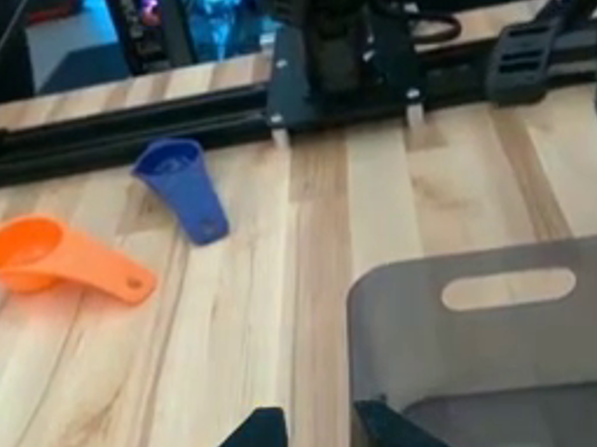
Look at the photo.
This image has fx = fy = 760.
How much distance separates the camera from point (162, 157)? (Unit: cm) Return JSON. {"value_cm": 61.1}
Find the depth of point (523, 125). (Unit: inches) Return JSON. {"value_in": 22.8}
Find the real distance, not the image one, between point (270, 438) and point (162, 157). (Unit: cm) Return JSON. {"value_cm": 53.9}
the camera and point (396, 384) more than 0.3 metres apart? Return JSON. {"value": true}
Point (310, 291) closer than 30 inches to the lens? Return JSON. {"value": true}
